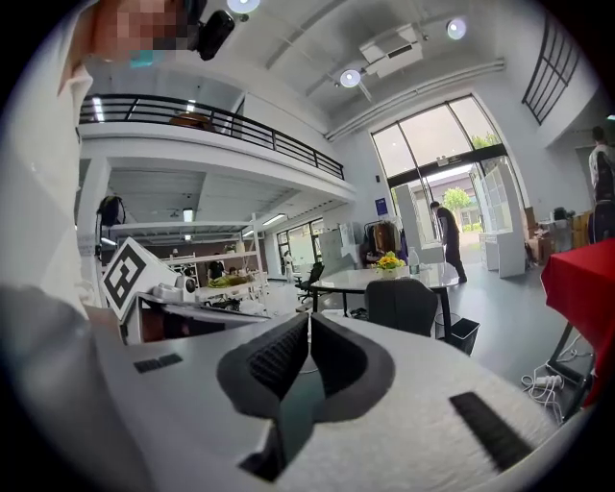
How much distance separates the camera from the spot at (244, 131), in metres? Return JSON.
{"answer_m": 2.457}
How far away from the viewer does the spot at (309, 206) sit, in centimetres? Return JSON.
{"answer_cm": 516.8}
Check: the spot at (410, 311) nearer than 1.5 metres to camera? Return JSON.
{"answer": true}
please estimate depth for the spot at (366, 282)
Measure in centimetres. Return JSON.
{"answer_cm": 107.9}
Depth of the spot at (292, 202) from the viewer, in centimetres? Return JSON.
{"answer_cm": 448.2}
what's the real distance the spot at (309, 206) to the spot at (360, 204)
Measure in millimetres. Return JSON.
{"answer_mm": 1804}
